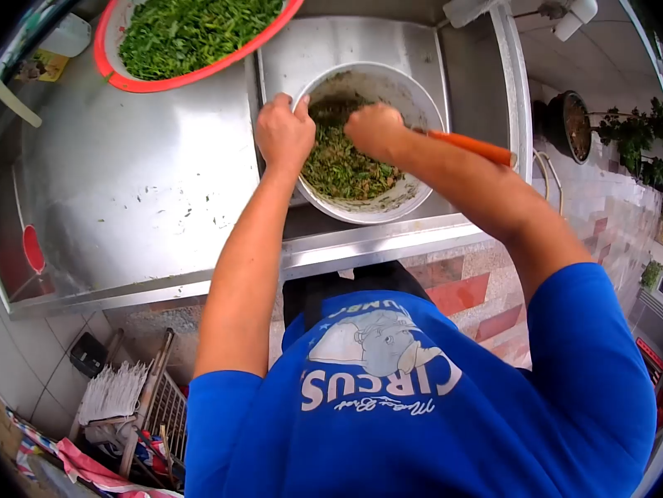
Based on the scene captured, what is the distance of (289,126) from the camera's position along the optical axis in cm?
32.7

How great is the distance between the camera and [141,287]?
477mm

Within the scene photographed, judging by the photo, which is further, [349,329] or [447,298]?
[447,298]

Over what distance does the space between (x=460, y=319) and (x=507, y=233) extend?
6.044 feet

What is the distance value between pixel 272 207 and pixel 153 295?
410 millimetres

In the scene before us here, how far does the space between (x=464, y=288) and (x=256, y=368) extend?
1.75 m

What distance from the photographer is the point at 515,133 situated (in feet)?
1.56

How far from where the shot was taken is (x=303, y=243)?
1.672 feet

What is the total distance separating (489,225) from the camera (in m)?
0.25

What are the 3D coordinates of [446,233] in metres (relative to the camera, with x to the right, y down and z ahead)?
(0.263, -0.035, 0.539)

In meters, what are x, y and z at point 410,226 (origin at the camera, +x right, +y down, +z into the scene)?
(0.168, -0.048, 0.526)

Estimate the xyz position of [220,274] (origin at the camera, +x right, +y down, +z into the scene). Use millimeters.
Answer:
(-131, 30, 281)

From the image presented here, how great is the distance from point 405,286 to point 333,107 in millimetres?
514

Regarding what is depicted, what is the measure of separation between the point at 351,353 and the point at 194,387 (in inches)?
6.89

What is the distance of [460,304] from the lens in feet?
5.70

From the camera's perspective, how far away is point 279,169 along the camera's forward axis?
0.34m

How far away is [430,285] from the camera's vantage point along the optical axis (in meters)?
1.60

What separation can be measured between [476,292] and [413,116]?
167.7 centimetres

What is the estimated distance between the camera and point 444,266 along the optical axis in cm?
153.9
